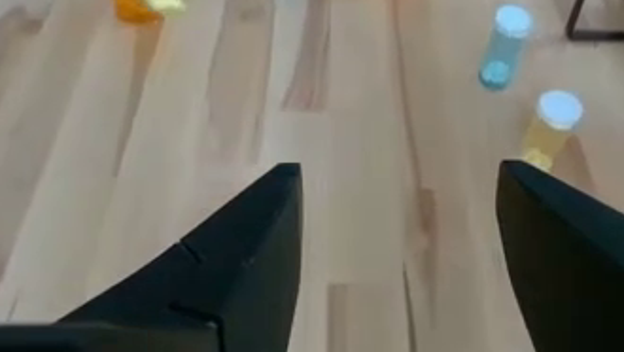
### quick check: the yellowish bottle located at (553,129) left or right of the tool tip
right

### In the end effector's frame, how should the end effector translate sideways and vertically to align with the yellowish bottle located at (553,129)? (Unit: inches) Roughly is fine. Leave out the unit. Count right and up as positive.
(4, -4)

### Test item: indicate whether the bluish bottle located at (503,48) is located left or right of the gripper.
right

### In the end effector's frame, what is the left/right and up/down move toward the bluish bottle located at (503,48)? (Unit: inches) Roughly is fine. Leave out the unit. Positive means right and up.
(4, -3)

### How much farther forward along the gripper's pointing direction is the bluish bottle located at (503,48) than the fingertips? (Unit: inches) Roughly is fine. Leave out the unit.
13

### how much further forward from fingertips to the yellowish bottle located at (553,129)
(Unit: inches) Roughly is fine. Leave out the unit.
9

